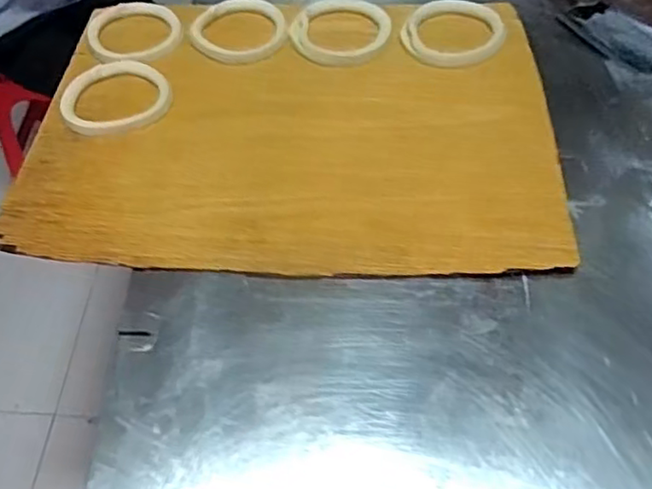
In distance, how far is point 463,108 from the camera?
3.004 feet

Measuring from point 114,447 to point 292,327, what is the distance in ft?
0.72

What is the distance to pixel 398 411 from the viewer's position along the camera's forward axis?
66.2 centimetres

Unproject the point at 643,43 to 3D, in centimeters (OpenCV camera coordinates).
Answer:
(48.4, -31.1, 101.5)

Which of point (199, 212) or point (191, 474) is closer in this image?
point (191, 474)

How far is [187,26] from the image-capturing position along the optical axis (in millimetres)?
1015

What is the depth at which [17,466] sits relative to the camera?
4.585 ft

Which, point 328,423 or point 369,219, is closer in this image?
point 328,423

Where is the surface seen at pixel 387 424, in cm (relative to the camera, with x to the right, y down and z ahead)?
(5.8, 17.6, 65.3)

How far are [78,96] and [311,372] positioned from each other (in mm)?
546

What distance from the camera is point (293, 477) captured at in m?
0.62

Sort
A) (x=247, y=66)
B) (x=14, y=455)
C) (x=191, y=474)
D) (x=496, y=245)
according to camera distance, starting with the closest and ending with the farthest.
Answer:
1. (x=191, y=474)
2. (x=496, y=245)
3. (x=247, y=66)
4. (x=14, y=455)

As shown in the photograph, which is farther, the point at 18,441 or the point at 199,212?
the point at 18,441

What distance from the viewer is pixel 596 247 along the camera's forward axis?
0.79 metres

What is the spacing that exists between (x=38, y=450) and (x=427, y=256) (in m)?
1.10

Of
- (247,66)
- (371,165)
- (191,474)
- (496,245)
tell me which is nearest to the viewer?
(191,474)

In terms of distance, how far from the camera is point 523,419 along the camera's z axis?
2.160 feet

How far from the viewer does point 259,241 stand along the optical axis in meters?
0.79

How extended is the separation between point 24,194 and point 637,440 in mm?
736

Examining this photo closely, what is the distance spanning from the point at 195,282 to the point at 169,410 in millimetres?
161

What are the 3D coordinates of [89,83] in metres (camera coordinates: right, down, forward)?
(-0.361, -0.245, 0.923)

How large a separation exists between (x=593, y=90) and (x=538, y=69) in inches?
3.25

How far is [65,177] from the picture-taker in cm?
81.2
